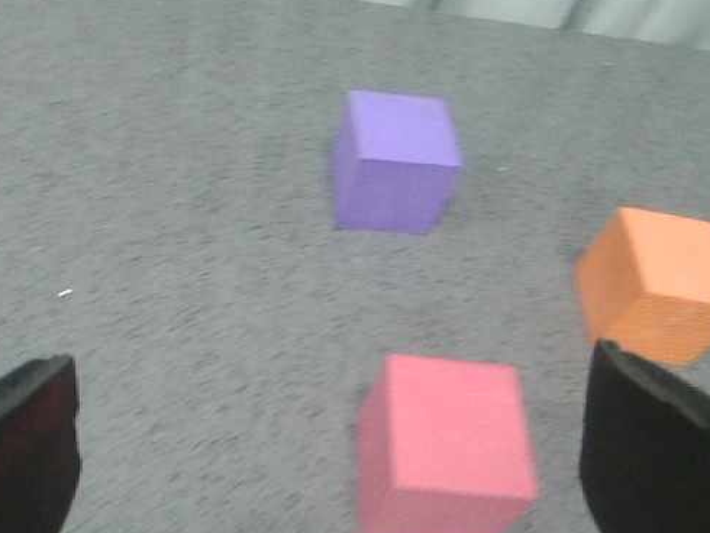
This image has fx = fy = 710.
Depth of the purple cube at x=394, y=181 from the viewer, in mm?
409 mm.
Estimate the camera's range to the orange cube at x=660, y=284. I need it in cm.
38.0 cm.
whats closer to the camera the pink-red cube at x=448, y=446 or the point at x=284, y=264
The pink-red cube at x=448, y=446.
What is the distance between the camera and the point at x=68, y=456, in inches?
3.7 in.
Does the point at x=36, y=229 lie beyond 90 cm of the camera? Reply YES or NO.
NO.
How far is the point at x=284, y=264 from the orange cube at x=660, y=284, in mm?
202 mm.
